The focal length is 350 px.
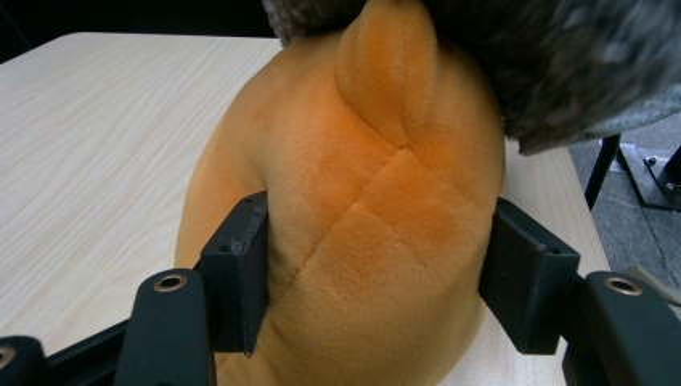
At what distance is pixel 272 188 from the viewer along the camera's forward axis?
81mm

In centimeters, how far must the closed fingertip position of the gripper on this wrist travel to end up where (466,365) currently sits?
8.6

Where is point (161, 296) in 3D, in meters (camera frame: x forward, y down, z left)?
(0.061, 0.018, 0.032)

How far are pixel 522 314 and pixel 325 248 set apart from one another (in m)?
0.045

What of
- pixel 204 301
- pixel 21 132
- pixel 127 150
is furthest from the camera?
pixel 21 132

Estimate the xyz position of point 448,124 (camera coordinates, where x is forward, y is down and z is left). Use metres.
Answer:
(0.073, -0.014, -0.023)

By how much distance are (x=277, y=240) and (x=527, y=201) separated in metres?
0.185

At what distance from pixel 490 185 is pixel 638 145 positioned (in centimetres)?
154.9

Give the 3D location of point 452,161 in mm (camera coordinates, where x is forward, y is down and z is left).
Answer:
(74, -7, -24)

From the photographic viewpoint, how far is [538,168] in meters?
0.233

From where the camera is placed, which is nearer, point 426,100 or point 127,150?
point 426,100

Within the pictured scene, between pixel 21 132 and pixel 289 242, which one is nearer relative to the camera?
pixel 289 242

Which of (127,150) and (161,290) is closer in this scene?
(161,290)

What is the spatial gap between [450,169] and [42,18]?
150.1 centimetres

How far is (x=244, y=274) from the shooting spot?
0.226ft

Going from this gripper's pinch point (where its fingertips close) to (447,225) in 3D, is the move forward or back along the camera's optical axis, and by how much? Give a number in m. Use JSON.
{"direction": "back", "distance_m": 0.038}

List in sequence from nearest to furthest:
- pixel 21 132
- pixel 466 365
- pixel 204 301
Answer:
1. pixel 204 301
2. pixel 466 365
3. pixel 21 132

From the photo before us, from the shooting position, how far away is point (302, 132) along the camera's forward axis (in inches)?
3.02

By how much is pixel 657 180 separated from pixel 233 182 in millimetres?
1438

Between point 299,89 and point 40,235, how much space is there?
0.225m

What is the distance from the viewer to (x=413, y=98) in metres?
0.070

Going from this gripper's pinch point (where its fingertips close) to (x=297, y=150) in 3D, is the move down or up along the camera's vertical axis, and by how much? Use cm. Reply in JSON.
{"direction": "up", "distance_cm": 1.7}

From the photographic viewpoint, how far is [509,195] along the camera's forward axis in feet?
0.712

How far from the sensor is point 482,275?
0.090 metres

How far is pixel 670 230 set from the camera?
0.972 m

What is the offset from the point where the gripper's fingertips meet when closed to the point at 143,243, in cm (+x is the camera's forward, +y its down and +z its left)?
(9.0, 2.2, 12.5)

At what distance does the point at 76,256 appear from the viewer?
0.656 feet
